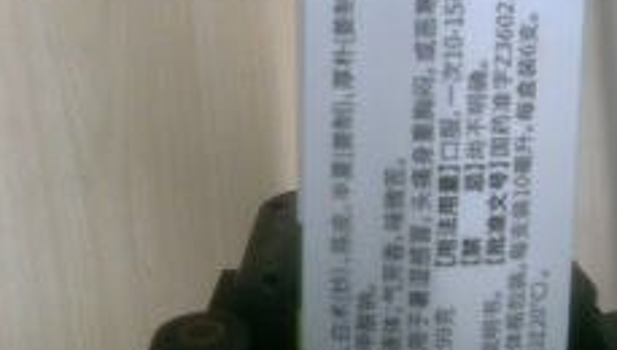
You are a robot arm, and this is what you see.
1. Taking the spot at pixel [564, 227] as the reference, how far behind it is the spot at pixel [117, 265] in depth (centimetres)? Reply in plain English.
21.1cm.
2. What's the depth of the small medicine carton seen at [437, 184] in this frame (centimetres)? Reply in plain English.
Somewhere near 6.4cm.
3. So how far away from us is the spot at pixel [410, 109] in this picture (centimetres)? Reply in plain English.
Roughly 6.3cm from the viewpoint.
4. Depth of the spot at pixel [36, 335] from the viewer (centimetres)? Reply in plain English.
Around 27.8cm.
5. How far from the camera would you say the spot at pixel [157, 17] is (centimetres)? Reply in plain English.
The camera is 27.3cm from the spot at pixel [157, 17].
